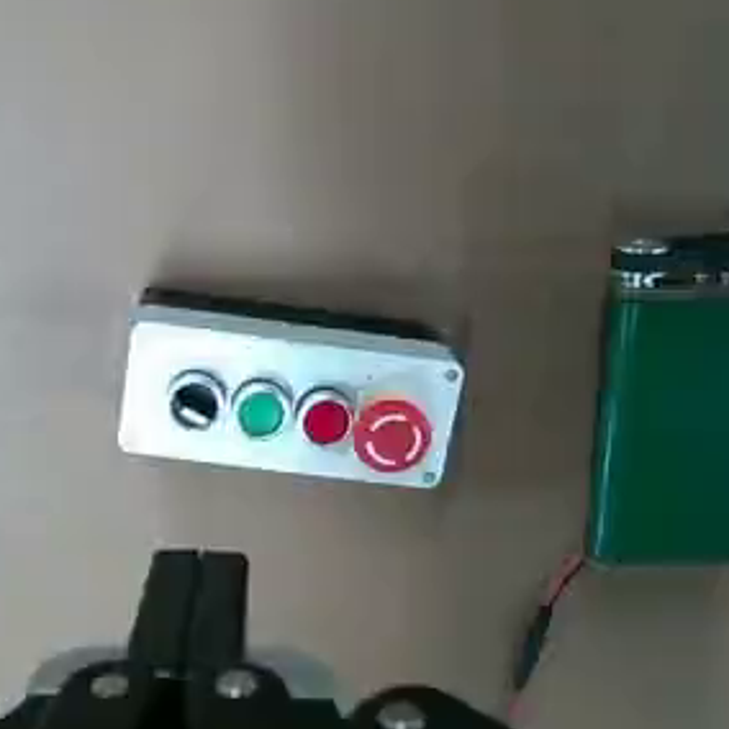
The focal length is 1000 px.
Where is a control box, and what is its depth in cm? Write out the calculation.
Position in the image: (242, 383)
Edges: (126, 370), (457, 411)
Apparent size = √((457 − 126)² + (411 − 370)²) = 334 px
Physical size ≈ 17.1 cm
Distance = focal length × physical size ÷ apparent size = 1000 × 17.1 ÷ 334 = 51.2 cm
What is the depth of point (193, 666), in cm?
11.8
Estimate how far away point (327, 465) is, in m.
0.516
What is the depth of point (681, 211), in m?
0.565
